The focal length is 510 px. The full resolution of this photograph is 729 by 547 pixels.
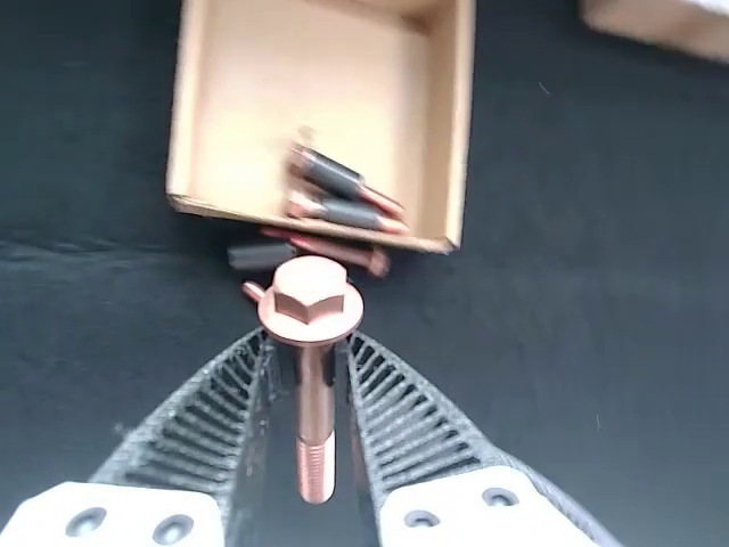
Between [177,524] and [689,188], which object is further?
[689,188]

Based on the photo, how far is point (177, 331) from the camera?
295 millimetres

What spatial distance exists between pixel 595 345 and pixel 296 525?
227 mm

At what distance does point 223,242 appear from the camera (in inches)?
12.39

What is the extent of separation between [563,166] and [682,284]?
125 mm

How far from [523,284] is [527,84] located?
0.530 feet

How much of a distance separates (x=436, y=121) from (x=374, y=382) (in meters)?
0.285

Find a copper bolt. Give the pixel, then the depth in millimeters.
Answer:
(310,309), 116 millimeters

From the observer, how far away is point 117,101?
1.053 ft

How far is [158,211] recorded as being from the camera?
1.017 feet

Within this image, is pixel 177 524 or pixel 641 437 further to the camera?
pixel 641 437

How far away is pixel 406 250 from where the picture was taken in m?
0.341

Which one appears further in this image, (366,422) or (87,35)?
(87,35)

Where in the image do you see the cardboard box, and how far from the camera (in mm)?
(297, 80), 352 mm

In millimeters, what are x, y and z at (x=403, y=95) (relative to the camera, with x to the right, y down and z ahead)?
(27, -125, 369)

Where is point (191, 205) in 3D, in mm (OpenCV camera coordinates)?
(-96, -35, 284)

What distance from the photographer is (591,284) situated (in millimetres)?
368

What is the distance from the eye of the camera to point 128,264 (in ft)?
0.977

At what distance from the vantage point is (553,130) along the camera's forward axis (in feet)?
1.300
